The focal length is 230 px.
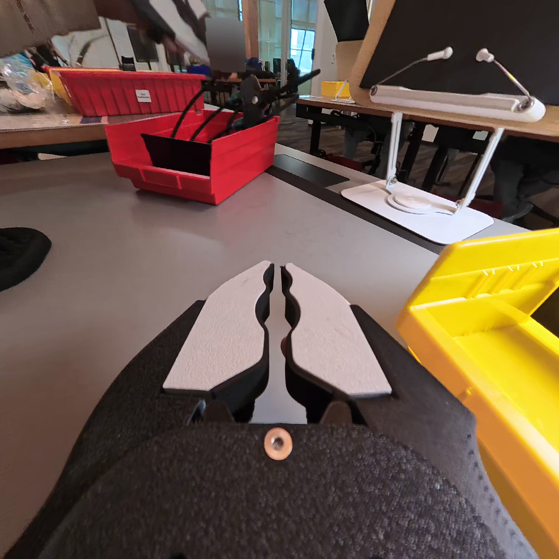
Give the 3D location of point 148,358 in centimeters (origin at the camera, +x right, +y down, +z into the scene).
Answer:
(-4.0, 2.4, 7.1)

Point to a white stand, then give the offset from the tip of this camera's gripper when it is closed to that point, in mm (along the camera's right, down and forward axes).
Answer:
[423,208], offset (252, -115, 264)

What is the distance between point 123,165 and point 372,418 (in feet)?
1.682

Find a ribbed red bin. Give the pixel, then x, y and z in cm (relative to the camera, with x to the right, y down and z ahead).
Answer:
(130, 93), at (-46.8, -58.3, 73.6)

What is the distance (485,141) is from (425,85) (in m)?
1.325

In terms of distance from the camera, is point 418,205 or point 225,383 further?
point 418,205

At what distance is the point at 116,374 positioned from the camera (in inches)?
7.29

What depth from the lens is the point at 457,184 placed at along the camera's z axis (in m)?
2.552

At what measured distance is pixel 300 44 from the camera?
15.990ft

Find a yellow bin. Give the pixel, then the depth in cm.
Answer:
(484, 332), 22.2 cm

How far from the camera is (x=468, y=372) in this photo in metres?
0.137

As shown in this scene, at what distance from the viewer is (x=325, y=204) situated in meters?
0.431

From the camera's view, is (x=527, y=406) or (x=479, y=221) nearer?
(x=527, y=406)

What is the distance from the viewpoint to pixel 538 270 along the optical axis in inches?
7.24

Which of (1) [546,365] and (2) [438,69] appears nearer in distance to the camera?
(1) [546,365]

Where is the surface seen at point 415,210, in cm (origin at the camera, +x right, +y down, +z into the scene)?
(23.5, -12.0, 40.6)

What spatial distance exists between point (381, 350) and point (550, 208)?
315.7 centimetres

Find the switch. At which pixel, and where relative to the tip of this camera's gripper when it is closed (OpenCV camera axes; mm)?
(252,100), offset (-54, -361, 338)

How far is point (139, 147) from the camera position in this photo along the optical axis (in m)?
0.454

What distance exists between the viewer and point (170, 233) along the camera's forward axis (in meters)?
0.343

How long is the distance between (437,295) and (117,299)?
0.970 feet
